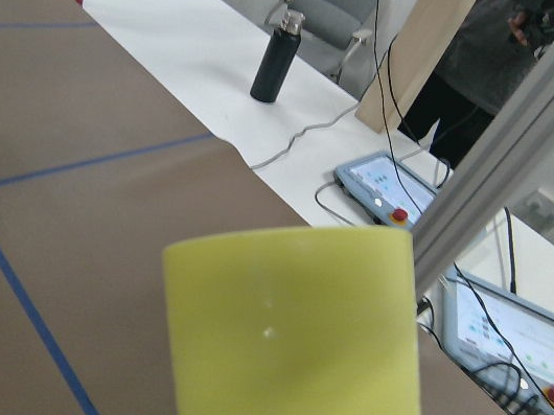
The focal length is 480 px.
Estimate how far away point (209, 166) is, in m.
0.763
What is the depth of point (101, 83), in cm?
84.5
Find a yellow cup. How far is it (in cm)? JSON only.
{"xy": [293, 318], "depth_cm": 10.5}
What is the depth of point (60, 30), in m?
0.940
